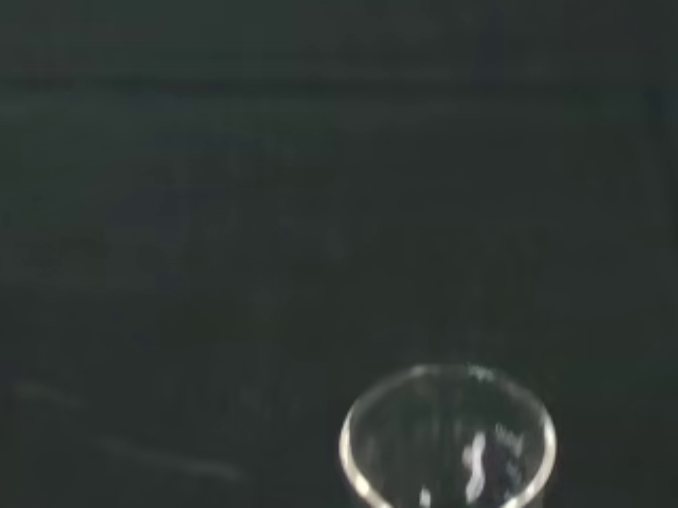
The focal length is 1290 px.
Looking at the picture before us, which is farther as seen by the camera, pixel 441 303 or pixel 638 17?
pixel 638 17

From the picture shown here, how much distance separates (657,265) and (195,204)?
0.221 meters

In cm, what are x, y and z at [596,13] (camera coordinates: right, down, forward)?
(14.5, -13.6, 73.1)

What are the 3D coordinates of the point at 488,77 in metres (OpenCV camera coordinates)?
(0.080, -0.095, 0.693)

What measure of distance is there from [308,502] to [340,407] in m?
0.049

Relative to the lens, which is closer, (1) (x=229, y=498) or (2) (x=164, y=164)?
(1) (x=229, y=498)

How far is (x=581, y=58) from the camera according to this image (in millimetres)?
701

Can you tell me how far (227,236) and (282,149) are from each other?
2.63 inches

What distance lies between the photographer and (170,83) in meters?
0.699

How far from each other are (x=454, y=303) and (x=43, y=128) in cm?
24.0

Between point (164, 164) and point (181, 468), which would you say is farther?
point (164, 164)

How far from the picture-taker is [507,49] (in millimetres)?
710

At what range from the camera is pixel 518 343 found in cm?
55.6

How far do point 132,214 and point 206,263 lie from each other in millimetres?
50

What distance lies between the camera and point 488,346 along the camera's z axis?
21.90 inches

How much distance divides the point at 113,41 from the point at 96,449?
0.281 m

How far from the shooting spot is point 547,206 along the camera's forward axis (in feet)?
2.029

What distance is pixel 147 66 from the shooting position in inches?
27.98

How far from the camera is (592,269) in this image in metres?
0.587

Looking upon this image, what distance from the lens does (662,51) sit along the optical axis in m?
0.703

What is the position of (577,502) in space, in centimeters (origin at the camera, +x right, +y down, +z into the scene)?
(9.3, 9.7, 49.6)
